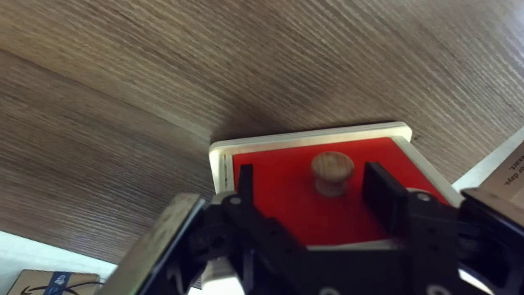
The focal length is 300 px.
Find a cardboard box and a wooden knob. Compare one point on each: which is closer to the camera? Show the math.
Cardboard box: at (39, 279), depth ≈ 105.5 cm
Wooden knob: at (332, 166), depth ≈ 17.2 cm
Compare the depths: 17.2 < 105.5
Closer to the camera: wooden knob
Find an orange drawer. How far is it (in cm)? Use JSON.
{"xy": [294, 200], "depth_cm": 17.0}
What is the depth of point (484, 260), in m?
0.12
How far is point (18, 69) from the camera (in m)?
0.19
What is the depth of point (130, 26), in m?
0.18
